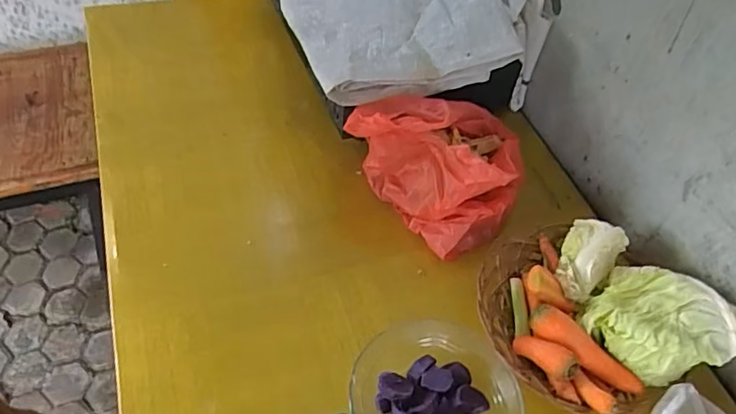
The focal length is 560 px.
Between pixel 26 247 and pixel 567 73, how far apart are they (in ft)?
4.776

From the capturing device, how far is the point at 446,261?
65.8 centimetres

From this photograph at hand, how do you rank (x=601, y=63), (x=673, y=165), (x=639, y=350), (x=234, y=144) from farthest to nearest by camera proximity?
(x=234, y=144), (x=601, y=63), (x=673, y=165), (x=639, y=350)

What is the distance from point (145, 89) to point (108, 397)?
83.1 cm

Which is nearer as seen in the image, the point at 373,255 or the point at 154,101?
the point at 373,255

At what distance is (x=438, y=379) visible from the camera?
54.2 cm

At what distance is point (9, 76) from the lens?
3.823ft

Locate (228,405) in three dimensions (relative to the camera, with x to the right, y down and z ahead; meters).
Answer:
(-0.138, 0.197, 0.552)

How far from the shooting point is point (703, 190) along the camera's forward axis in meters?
0.581

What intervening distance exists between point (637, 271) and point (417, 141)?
27.4 centimetres

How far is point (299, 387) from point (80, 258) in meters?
1.163

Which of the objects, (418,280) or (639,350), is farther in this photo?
(418,280)

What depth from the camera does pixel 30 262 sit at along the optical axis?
59.09 inches

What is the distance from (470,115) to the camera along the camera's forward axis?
0.714 m

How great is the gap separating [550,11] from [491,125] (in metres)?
0.166

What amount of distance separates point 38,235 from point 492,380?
144.6 cm

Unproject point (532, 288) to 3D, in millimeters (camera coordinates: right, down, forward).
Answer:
(176, 87, 595)

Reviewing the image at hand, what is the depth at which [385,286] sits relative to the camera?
25.36 inches

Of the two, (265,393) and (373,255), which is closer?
(265,393)

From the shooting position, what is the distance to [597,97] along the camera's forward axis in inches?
27.39

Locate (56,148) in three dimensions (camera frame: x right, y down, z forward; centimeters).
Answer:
(-60.9, -11.4, 109.0)

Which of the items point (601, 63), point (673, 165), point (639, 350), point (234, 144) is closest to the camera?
point (639, 350)

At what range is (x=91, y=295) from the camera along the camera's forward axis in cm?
144.4
